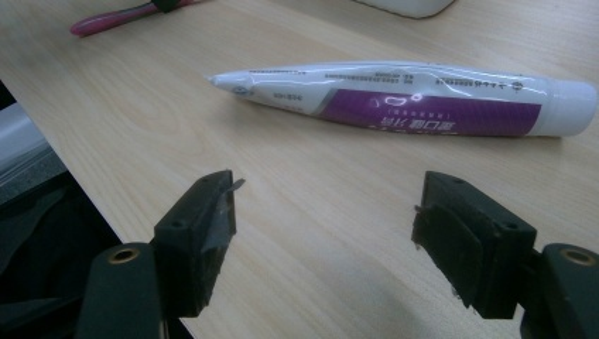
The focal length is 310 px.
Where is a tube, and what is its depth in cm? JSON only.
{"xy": [424, 99], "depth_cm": 15.9}
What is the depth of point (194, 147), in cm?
19.2
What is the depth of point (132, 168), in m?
0.188
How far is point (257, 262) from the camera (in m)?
0.145
